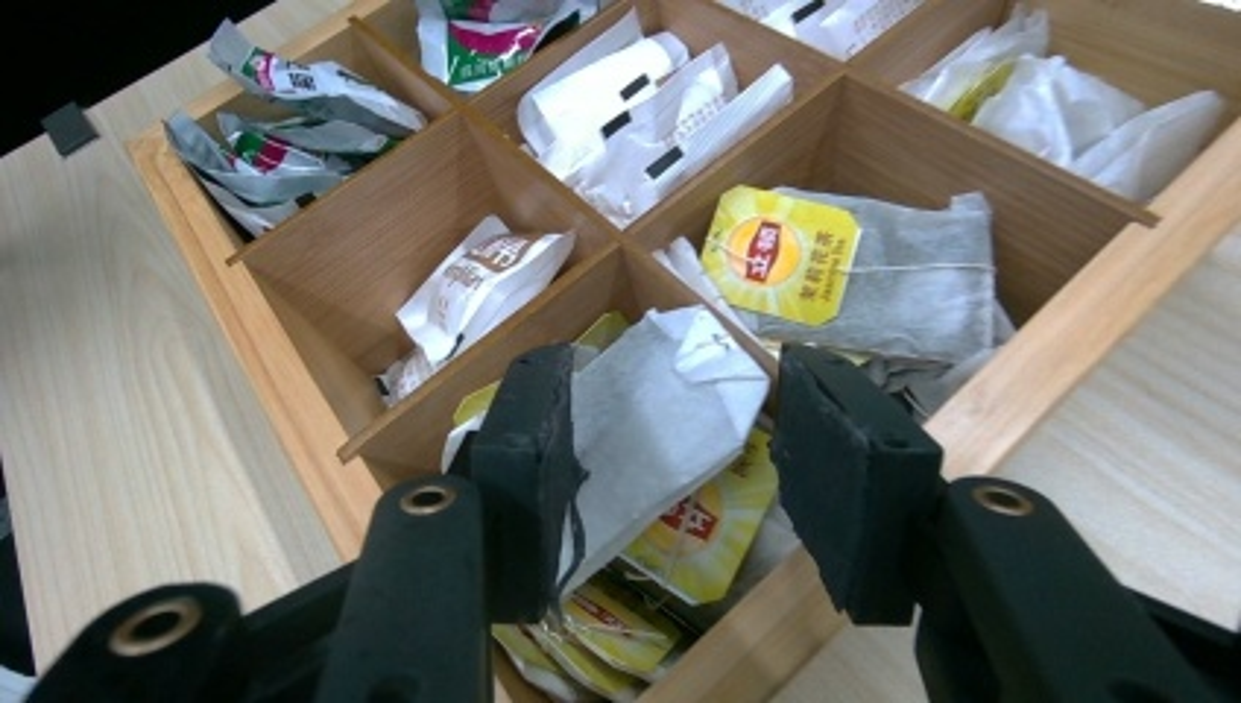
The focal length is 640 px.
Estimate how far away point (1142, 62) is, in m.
0.16
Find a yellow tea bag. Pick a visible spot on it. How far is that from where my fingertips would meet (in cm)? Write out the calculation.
Where the fingertips would meet: at (669, 387), depth ≈ 11.2 cm
Yellow tea bag: at (782, 238), depth ≈ 14.1 cm
Forward = object depth - fingertip depth = 14.1 - 11.2 = 2.9 cm
Right of the fingertips ≈ 2.7 cm
Down from the fingertips ≈ -3.1 cm
Distance = √(forward² + right² + down²) = √(2.9² + 2.7² + (-3.1)²) = 5.0 cm
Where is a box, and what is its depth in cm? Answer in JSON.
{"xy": [308, 285], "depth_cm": 17.1}
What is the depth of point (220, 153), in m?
0.18
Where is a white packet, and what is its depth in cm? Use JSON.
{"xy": [501, 265], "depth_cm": 15.9}
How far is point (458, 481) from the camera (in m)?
0.07
